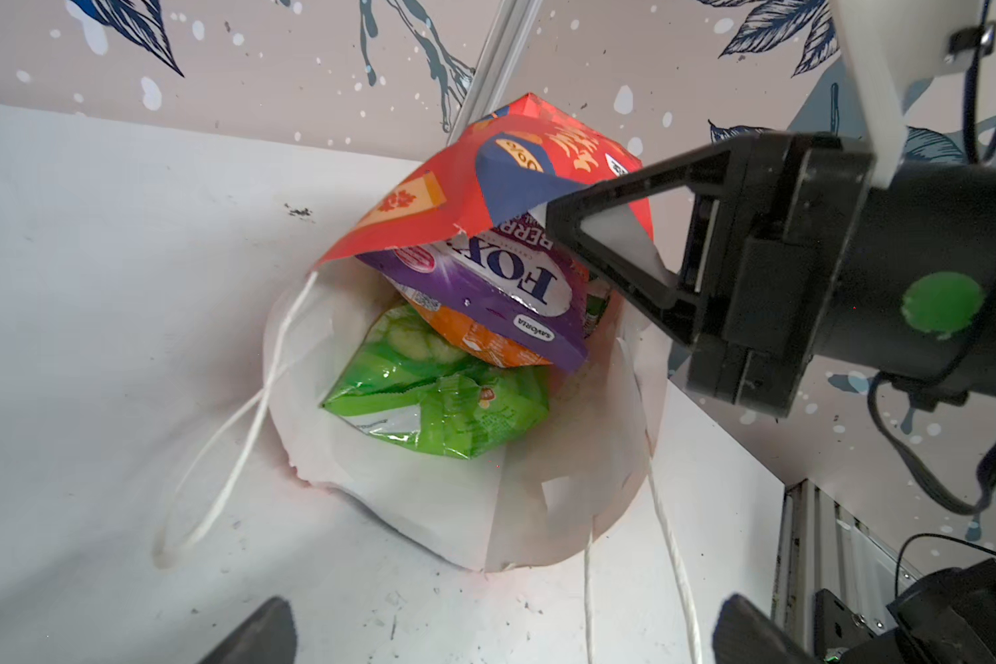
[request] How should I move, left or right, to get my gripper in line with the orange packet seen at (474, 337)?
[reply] Hmm, left.
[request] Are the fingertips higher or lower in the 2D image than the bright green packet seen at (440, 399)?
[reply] The fingertips are lower in the 2D image.
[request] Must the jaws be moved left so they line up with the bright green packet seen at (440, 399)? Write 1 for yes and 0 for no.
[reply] 1
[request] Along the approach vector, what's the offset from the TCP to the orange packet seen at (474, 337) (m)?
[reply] 0.181 m more.
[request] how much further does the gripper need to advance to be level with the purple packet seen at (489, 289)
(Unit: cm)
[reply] Approximately 16.3 cm.
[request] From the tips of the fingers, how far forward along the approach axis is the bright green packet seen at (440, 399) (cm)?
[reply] Approx. 20.1 cm.
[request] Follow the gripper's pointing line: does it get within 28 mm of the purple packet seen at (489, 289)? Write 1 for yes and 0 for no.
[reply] 1
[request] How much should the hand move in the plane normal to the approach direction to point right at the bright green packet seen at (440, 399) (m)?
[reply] It's 0.039 m to the left and 0.071 m down.
